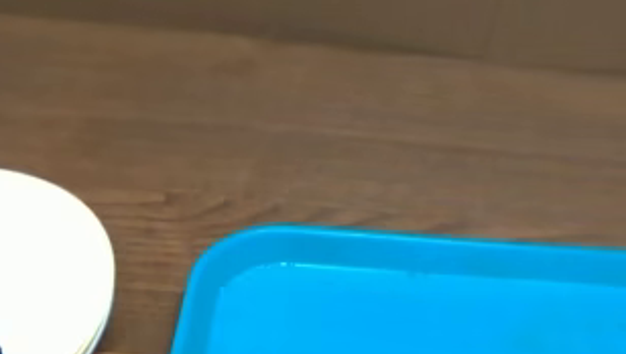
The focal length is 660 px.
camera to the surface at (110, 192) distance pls Approx. 16 inches.
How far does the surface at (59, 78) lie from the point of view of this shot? Approx. 20 inches.
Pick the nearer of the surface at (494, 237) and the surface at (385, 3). The surface at (494, 237).
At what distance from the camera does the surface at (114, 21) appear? Approx. 25 inches.
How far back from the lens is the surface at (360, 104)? Approx. 20 inches.
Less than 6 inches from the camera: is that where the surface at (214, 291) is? No.
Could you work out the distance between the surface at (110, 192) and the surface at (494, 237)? Approx. 9 inches.
